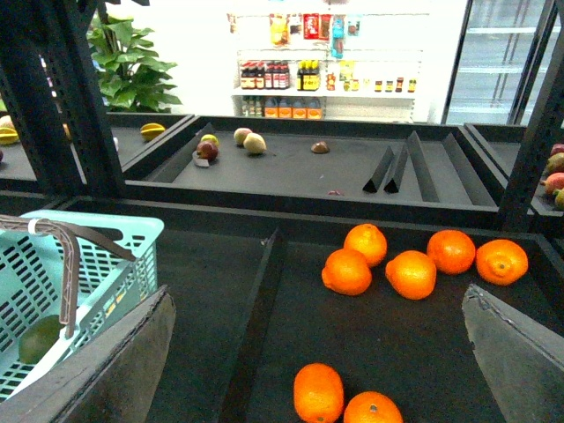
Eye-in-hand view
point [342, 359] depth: 22.8 in
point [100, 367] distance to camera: 2.7 in
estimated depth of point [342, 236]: 32.7 in
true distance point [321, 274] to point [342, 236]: 4.9 in
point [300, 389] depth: 19.2 in
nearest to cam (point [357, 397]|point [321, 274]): point [357, 397]
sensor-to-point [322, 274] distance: 29.0 in
